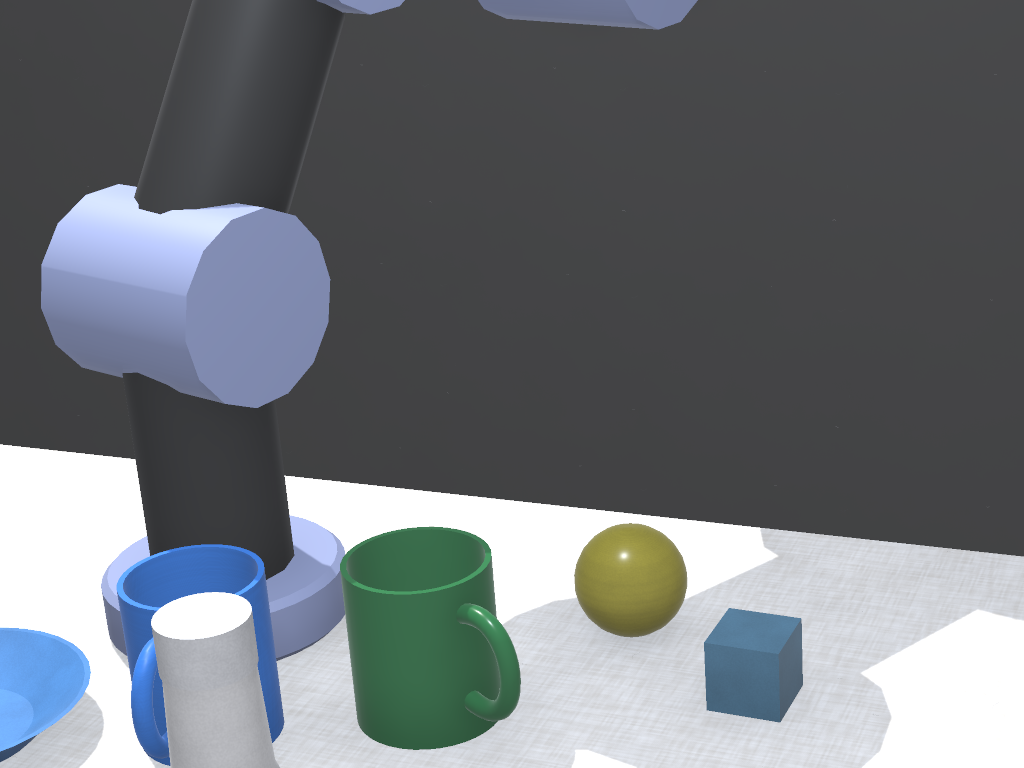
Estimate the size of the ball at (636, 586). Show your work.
Real span ~ 5.9 cm
Edges: (590, 540), (670, 620)
Apparent span = sqrt((670 - 590)**2 + (620 - 540)**2) = 113 px
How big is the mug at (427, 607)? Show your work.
Real span ~ 11.1 cm
Edges: (418, 527), (444, 746)
Apparent span = sqrt((444 - 418)**2 + (746 - 527)**2) = 221 px
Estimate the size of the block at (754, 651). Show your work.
Real span ~ 5.2 cm
Edges: (745, 716), (760, 612)
Apparent span = sqrt((760 - 745)**2 + (716 - 612)**2) = 105 px
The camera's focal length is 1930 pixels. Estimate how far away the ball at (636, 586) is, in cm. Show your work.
Depth = focal length * real span / apparent span = 1930 * 5.9 / 113 = 100.8 cm
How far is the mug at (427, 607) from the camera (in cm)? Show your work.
Depth = focal length * real span / apparent span = 1930 * 11.1 / 221 = 96.9 cm
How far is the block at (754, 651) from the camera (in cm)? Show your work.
Depth = focal length * real span / apparent span = 1930 * 5.2 / 105 = 95.6 cm
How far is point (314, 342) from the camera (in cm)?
101.3
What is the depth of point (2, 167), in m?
1.428
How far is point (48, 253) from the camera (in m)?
1.003
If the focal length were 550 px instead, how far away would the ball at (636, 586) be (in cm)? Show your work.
Depth = focal length * real span / apparent span = 550 * 5.9 / 113 = 28.7 cm
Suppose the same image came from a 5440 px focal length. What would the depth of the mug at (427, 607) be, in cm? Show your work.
Depth = focal length * real span / apparent span = 5440 * 11.1 / 221 = 273.2 cm
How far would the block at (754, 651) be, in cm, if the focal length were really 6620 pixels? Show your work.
Depth = focal length * real span / apparent span = 6620 * 5.2 / 105 = 327.8 cm
